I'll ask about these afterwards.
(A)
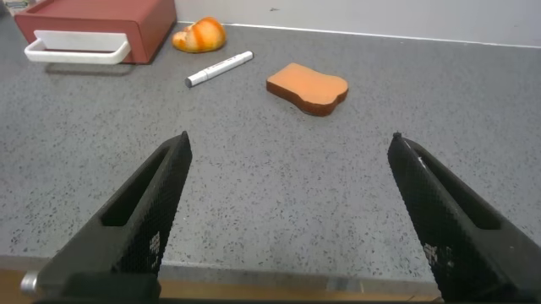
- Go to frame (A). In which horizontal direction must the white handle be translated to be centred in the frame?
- Right.
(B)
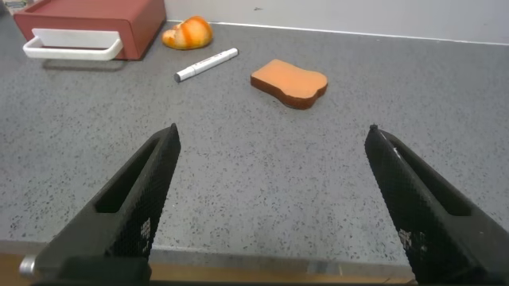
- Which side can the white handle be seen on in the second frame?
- Left.
